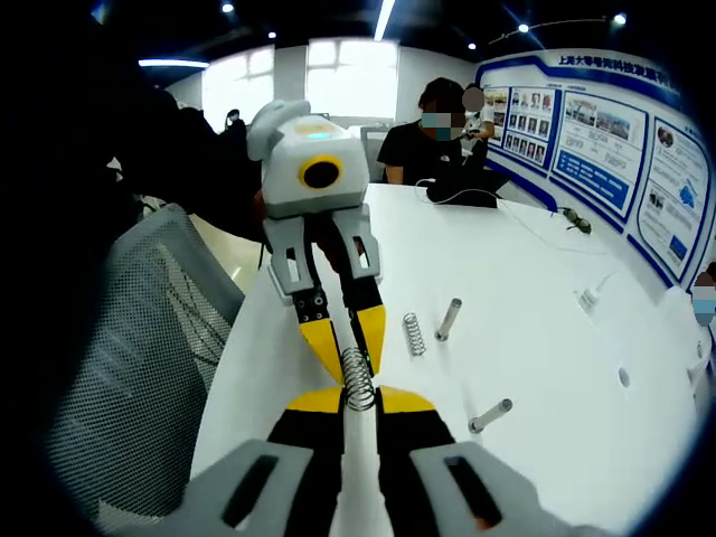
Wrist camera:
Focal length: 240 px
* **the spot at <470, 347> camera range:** 247 mm
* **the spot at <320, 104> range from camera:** 3426 mm
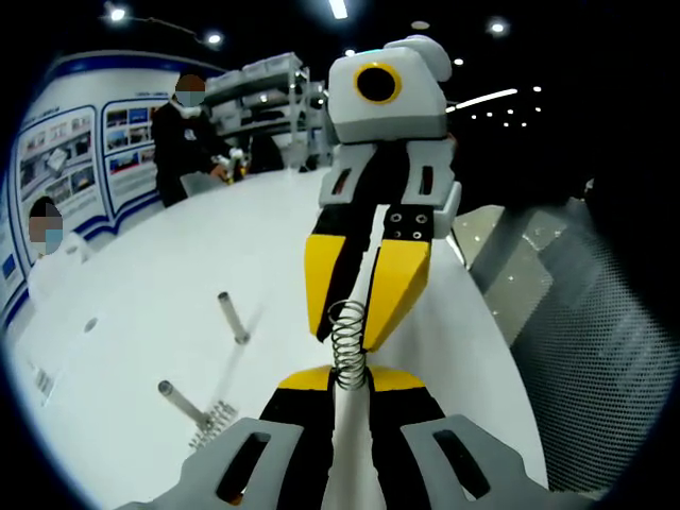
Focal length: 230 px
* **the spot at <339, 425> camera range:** 131 mm
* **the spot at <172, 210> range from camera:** 788 mm
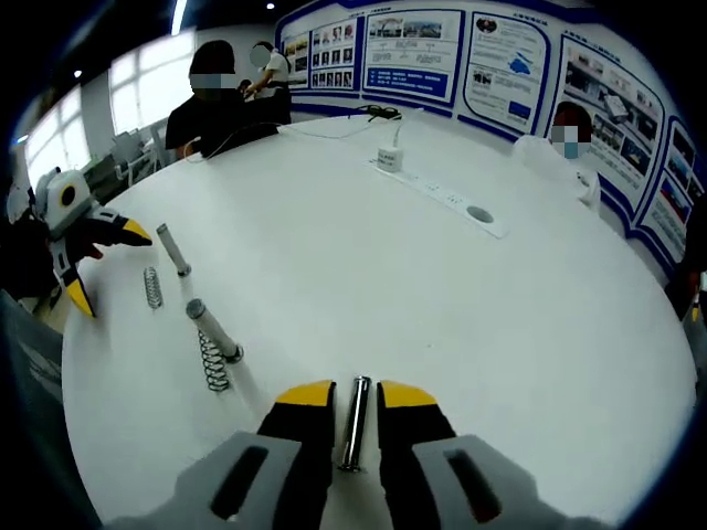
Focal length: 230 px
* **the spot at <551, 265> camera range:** 223 mm
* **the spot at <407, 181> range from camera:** 333 mm
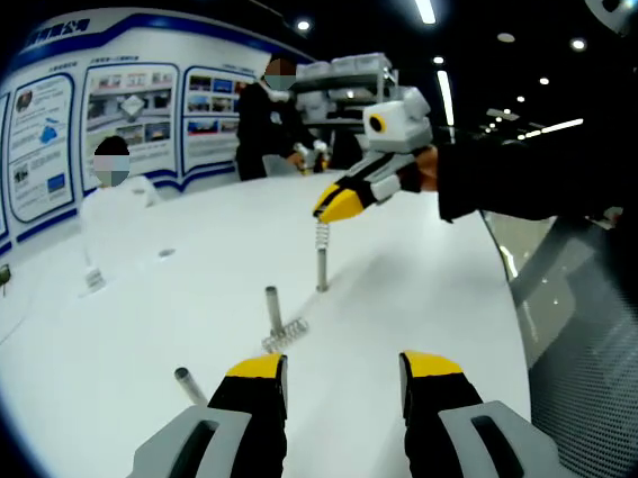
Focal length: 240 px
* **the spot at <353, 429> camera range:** 135 mm
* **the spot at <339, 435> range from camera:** 130 mm
